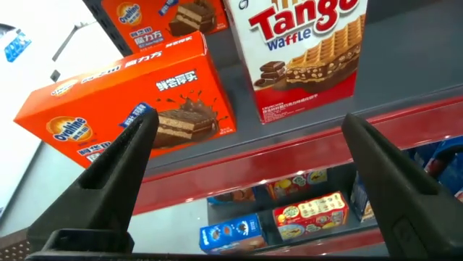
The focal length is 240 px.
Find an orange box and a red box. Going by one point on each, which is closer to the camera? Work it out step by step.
Orange box: at (77, 112), depth ~ 20.3 cm
Red box: at (320, 213), depth ~ 47.9 cm
Depths: 20.3 < 47.9
Closer: orange box
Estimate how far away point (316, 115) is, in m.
0.233
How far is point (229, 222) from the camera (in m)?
0.512
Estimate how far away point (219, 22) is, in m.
0.392
